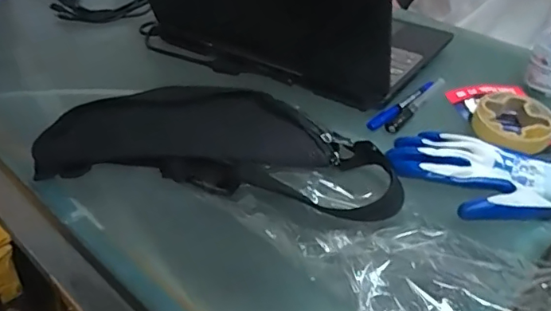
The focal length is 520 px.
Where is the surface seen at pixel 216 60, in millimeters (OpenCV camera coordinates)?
(-79, -126, 685)

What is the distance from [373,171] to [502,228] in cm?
12.6

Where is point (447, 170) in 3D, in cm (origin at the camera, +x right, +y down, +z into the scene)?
(16.1, 1.4, 48.3)

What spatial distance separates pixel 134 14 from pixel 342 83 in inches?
15.22

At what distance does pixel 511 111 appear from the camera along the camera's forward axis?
591mm

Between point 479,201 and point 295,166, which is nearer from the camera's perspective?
point 479,201

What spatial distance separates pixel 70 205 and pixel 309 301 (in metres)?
0.267

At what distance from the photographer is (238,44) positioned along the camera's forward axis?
0.667 meters

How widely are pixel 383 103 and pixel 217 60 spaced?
0.757 feet

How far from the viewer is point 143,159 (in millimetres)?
492

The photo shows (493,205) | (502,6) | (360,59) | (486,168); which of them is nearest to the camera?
(493,205)

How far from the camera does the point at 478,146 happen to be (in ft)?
1.666

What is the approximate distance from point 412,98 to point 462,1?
1.738 feet

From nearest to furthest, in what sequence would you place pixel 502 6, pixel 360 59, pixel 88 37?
1. pixel 360 59
2. pixel 88 37
3. pixel 502 6

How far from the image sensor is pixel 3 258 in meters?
0.687

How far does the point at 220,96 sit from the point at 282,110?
2.53 inches

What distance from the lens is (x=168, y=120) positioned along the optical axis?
515 millimetres

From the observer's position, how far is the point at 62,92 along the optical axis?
626mm

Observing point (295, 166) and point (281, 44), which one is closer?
point (295, 166)

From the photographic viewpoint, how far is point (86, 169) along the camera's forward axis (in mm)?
486

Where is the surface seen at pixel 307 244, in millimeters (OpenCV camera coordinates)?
(25, 68, 396)

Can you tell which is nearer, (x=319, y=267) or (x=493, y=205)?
(x=319, y=267)

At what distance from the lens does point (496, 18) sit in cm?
108.0
